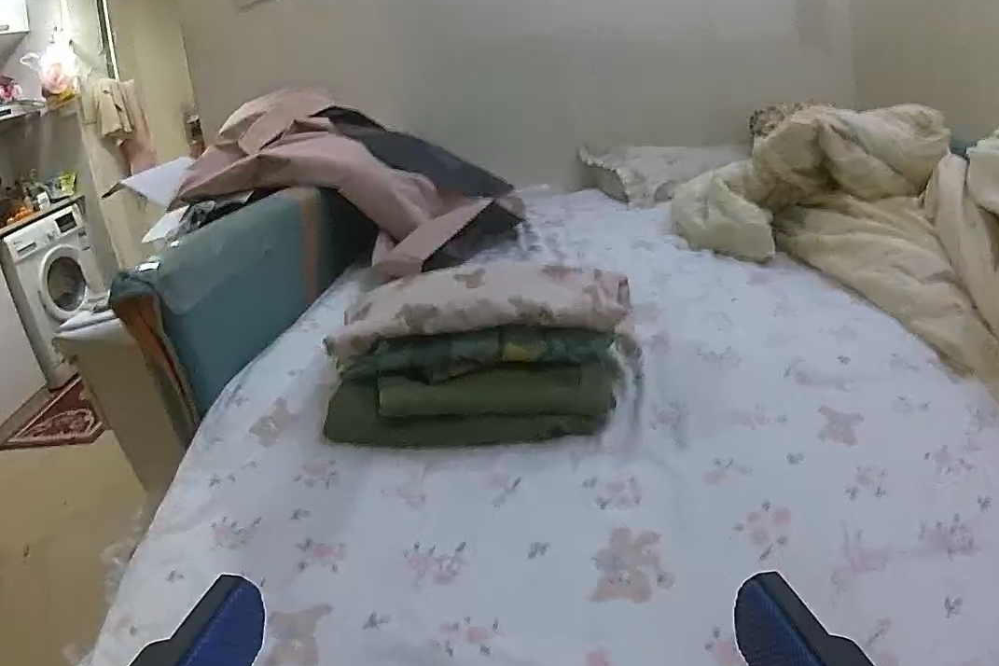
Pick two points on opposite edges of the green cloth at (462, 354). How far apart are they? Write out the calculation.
Physical size ≈ 28.5 cm
Edge pixels: (343, 367), (614, 339)
Size in pixels = √((614 − 343)² + (367 − 339)²) = 272 px
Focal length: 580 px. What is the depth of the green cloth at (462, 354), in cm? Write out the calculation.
Depth = focal length × physical size ÷ size in pixels = 580 × 28.5 ÷ 272 = 60.8 cm
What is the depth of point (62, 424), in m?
1.83
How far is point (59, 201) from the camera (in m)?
2.11
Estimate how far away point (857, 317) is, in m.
0.68
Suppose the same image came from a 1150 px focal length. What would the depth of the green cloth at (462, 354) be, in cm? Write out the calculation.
Depth = focal length × physical size ÷ size in pixels = 1150 × 28.5 ÷ 272 = 120.5 cm
